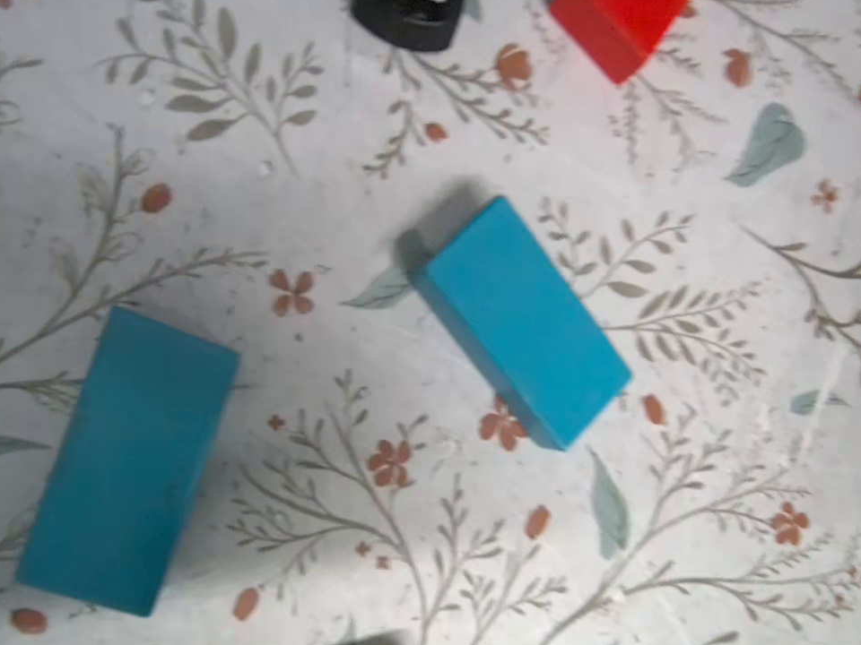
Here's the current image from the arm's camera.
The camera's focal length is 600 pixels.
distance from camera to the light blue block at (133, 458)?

The camera is 5.2 in from the light blue block at (133, 458).

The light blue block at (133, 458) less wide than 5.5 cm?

yes

